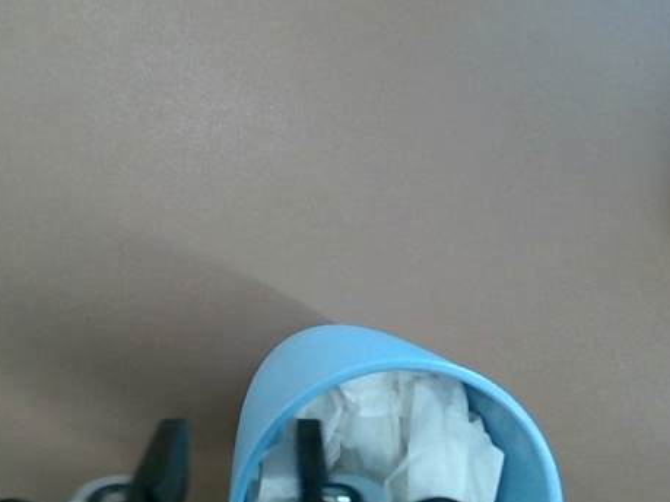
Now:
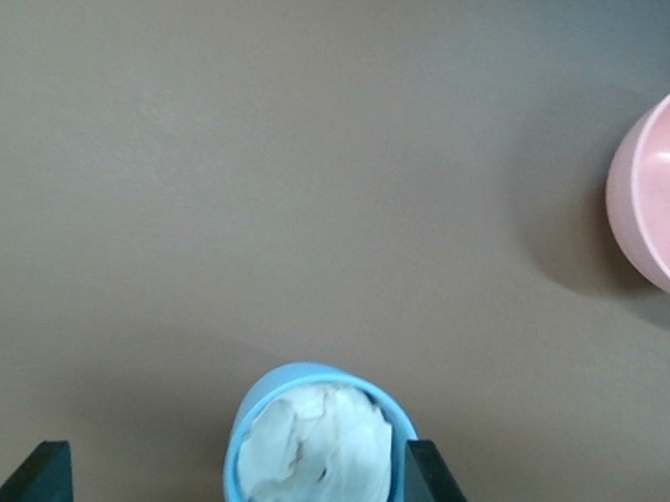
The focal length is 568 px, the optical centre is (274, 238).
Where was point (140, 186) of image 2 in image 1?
[157, 38]
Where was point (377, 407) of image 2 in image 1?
[478, 417]
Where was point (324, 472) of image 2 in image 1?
out of view
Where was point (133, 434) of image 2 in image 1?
[98, 381]
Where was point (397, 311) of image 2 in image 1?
[484, 274]
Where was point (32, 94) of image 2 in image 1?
out of view
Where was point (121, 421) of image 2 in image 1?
[84, 361]
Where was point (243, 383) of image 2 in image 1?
[258, 337]
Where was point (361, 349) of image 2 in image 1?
[426, 317]
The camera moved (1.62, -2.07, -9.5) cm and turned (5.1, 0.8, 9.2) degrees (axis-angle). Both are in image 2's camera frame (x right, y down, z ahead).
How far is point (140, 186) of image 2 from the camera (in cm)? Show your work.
In image 1: (157, 38)
Lens distortion: small
Corrected for the turn = (157, 38) rotated by (-5.1, -0.8, -9.2) degrees = (126, 114)
Shift in y = 114 - 186 = -72 px
Pixels from centre = 114 - 238 = -124 px
Depth = (focal length · move down - pixels from centre · move ahead) / shift = (568 · (-2.07) - (-124) · (-9.5)) / (-72) = (-1175.76 - 1178) / (-72) = -2353.76 / (-72) = 32.7 cm
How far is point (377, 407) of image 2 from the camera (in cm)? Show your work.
In image 1: (478, 417)
Lens distortion: small
Corrected for the turn = (478, 417) rotated by (-5.1, -0.8, -9.2) degrees = (506, 437)
Shift in x = 506 - 377 = 129 px
Pixels from centre = 506 - 274 = 232 px
Depth = (focal length · move right - pixels from centre · move ahead) / shift = (568 · 1.62 - 232 · (-9.5)) / 129 = (920.16 - (-2204)) / 129 = 3124.16 / 129 = 24.2 cm
